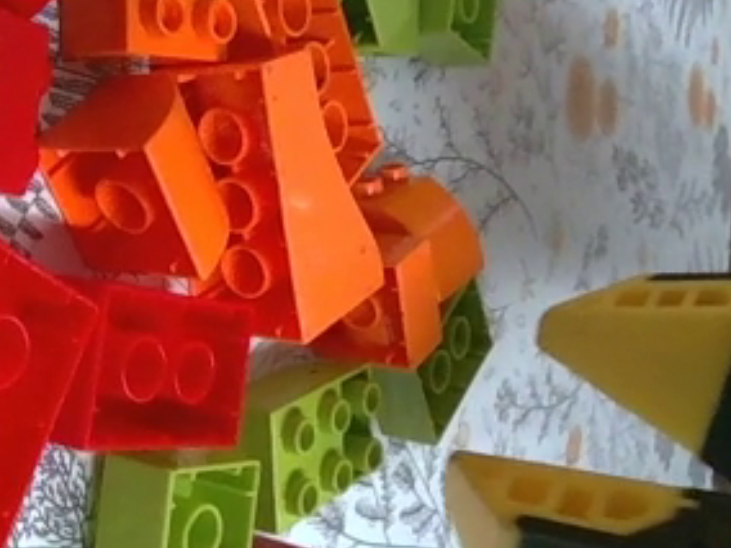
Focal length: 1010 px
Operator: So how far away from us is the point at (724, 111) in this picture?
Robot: 727 mm.
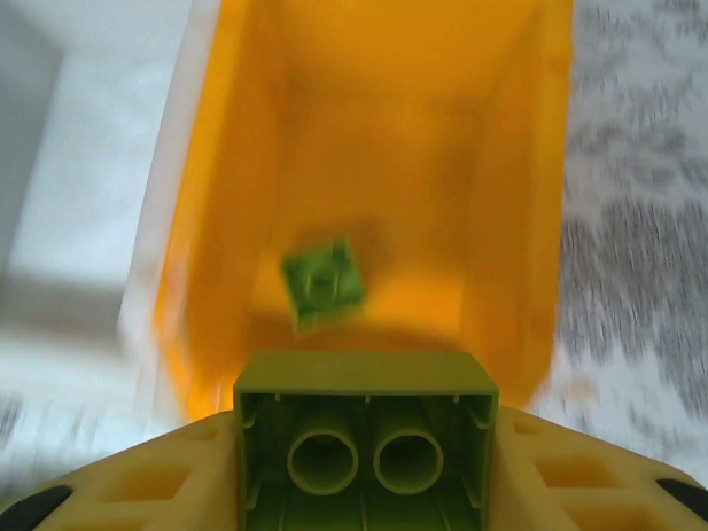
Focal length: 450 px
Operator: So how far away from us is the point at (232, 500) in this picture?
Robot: 79 mm.
